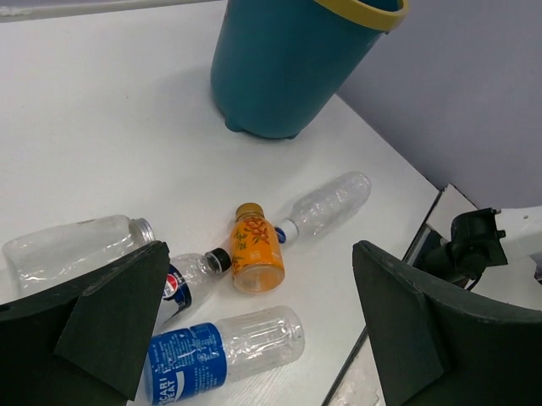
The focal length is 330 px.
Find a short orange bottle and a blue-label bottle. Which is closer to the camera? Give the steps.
Short orange bottle: at (256, 254), depth ≈ 38.5 cm
Blue-label bottle: at (212, 351), depth ≈ 31.2 cm
Comparison: 31.2 < 38.5
Answer: blue-label bottle
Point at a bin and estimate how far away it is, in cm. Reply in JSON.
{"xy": [288, 68], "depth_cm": 45.5}
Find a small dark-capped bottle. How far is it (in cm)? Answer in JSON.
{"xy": [193, 272], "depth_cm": 35.8}
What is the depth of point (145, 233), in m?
0.350
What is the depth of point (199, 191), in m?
0.478
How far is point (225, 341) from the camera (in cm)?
32.9
